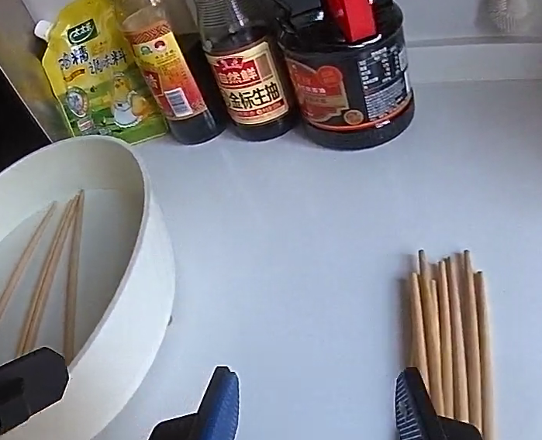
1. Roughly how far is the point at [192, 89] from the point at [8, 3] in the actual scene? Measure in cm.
Somewhere around 24.5 cm.
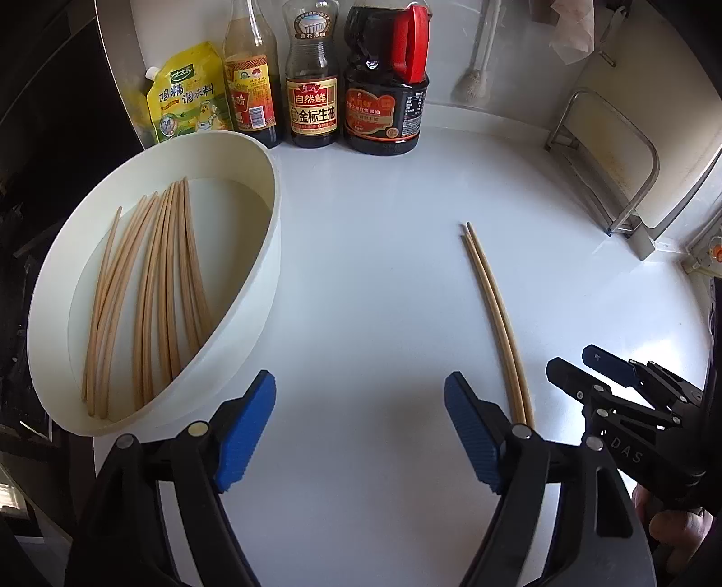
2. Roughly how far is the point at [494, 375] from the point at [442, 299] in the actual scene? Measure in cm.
Somewhere around 7.7 cm.
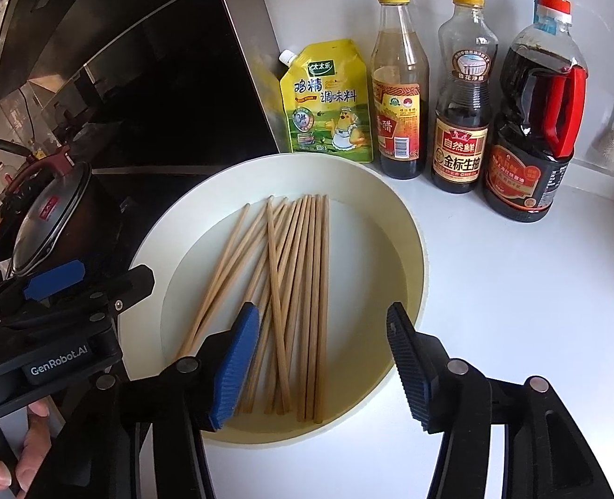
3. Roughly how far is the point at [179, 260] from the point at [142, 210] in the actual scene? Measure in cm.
Somewhere around 19.4 cm.
